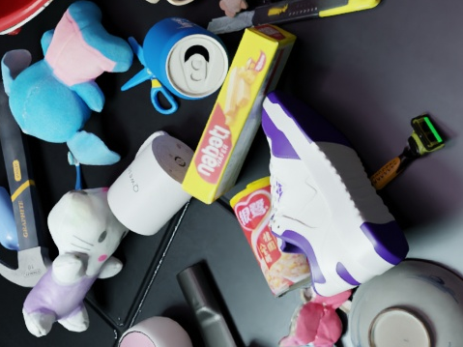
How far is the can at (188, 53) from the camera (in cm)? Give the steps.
Edges: (146, 33), (222, 83)
True span: about 10.5 cm
Span in the image = sqrt((222 - 146)^2 + (83 - 33)^2) = 91 px
Focal length: about 890 px
Distance = focal length * true span / span in the image = 890 * 10.5 / 91 = 102.7 cm
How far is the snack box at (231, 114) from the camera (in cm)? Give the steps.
Edges: (273, 26), (201, 201)
True span: about 21.5 cm
Span in the image = sqrt((273 - 201)^2 + (201 - 26)^2) = 189 px
Distance = focal length * true span / span in the image = 890 * 21.5 / 189 = 101.2 cm
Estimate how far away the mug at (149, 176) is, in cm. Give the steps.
Edges: (185, 144), (123, 226)
True span: about 12.9 cm
Span in the image = sqrt((185 - 123)^2 + (226 - 144)^2) = 103 px
Distance = focal length * true span / span in the image = 890 * 12.9 / 103 = 111.5 cm
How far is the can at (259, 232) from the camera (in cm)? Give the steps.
Edges: (246, 184), (295, 289)
True span: about 12.9 cm
Span in the image = sqrt((295 - 246)^2 + (289 - 184)^2) = 116 px
Distance = focal length * true span / span in the image = 890 * 12.9 / 116 = 99.0 cm
